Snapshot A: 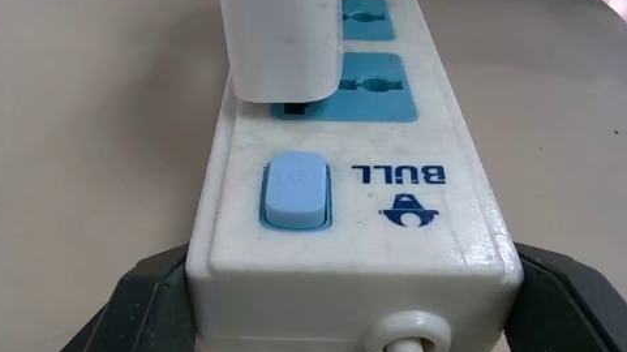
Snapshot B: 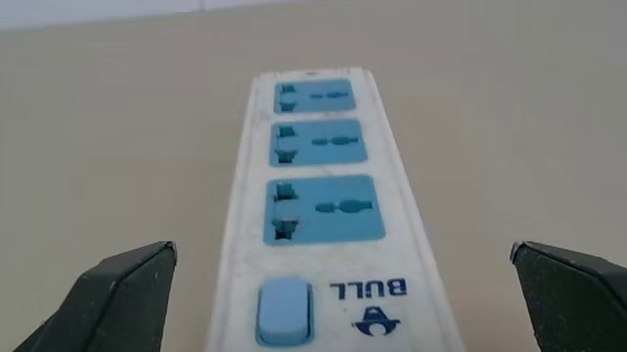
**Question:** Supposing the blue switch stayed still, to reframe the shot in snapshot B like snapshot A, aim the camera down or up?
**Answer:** Down

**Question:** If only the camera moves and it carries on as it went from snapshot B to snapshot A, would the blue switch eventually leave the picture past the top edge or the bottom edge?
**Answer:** The top edge

